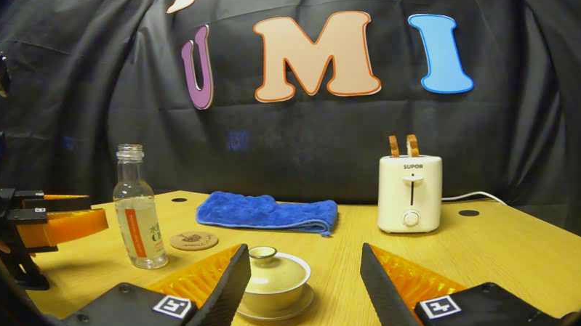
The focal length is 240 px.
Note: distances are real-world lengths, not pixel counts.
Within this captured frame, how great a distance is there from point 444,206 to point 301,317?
1.830 feet

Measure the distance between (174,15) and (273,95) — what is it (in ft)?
2.62

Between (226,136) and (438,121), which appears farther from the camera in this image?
(226,136)

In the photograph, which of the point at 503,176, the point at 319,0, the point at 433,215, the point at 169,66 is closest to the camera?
the point at 433,215

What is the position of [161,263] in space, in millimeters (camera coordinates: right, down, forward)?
(-198, 175, 286)

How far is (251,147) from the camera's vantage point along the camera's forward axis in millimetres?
759

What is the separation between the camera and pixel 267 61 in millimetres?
693

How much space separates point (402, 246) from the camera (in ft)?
1.18

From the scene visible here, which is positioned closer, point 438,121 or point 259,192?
point 438,121

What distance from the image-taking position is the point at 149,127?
883 millimetres

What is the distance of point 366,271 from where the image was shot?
0.13m

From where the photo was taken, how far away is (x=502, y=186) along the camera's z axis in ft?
1.59

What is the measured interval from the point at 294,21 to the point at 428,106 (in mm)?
537

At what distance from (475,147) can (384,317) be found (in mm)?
660

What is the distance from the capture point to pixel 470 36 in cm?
46.2

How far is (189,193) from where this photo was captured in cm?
84.7

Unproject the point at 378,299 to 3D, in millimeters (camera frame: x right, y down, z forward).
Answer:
(43, 81, 95)

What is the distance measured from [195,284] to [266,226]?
405 mm

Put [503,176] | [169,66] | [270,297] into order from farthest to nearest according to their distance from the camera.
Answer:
[169,66] → [503,176] → [270,297]

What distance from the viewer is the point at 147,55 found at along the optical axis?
2.786ft

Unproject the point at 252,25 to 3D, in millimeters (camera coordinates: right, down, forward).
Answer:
(-149, -554, 698)

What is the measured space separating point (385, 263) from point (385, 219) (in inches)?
14.00

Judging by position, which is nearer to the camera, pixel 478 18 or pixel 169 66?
pixel 478 18
